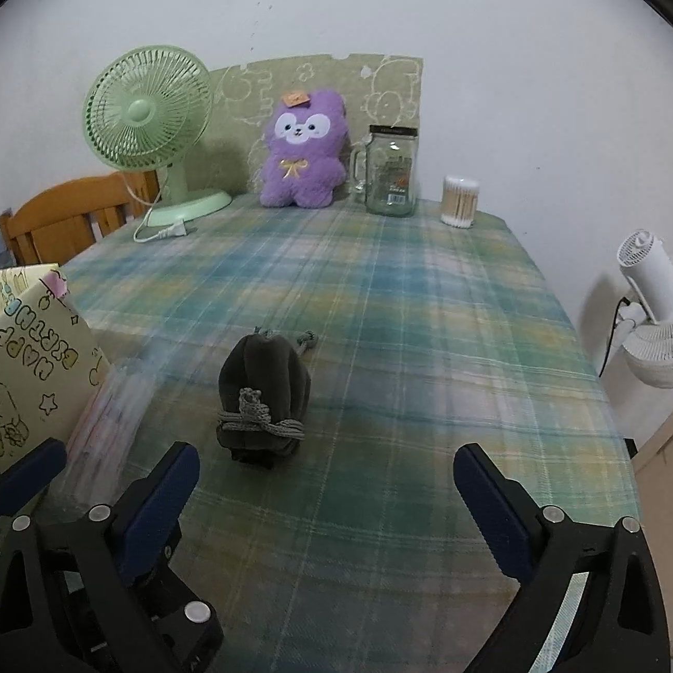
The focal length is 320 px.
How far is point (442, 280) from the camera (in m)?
0.294
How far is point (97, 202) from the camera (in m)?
0.605
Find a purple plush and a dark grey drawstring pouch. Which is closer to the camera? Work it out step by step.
Purple plush: at (303, 169), depth: about 43.3 cm
Dark grey drawstring pouch: at (263, 377), depth: about 13.4 cm
Depths: 13.4 < 43.3
Answer: dark grey drawstring pouch
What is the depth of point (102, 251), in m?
0.413
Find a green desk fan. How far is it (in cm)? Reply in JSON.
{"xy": [165, 106], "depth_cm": 31.1}
